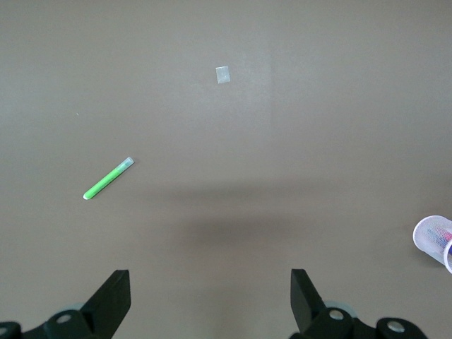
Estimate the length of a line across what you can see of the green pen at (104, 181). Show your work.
Real size ≈ 13.4 cm
Edge pixels: (84, 198), (132, 159)
Size in pixels = √((132 − 84)² + (198 − 159)²) = 62 px
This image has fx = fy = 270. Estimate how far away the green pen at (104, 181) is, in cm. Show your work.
Depth = focal length × real size ÷ size in pixels = 270 × 13.4 ÷ 62 = 58.4 cm
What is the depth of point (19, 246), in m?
0.60
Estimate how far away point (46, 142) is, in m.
0.56
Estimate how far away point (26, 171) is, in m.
0.58
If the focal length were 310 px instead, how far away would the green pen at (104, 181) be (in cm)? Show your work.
Depth = focal length × real size ÷ size in pixels = 310 × 13.4 ÷ 62 = 67.0 cm
